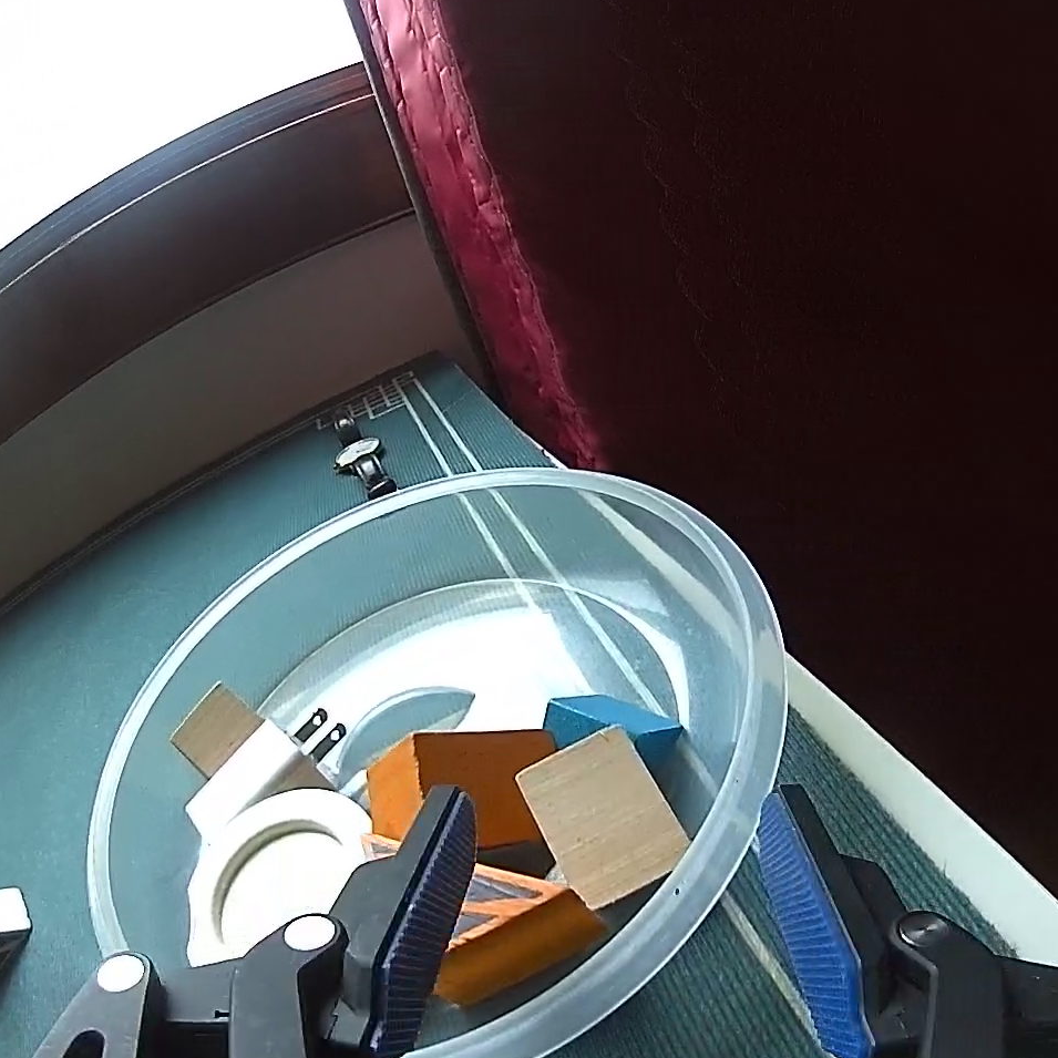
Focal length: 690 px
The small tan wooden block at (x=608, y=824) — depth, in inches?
Maybe 6.2 inches.
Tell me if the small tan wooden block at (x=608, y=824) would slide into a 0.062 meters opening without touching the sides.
Yes.
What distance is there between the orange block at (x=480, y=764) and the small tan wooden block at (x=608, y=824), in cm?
Around 3.6 centimeters.
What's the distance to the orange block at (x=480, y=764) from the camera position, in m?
Estimated at 0.168 meters.
